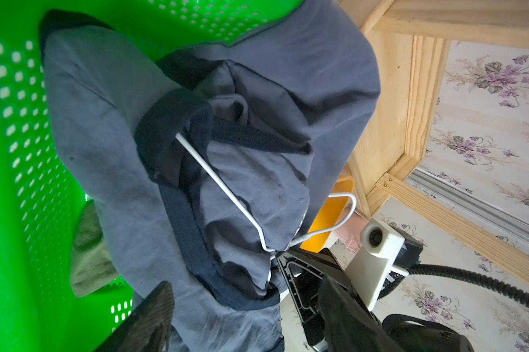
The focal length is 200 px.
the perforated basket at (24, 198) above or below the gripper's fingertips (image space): above
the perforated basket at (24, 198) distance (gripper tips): 0.118 m
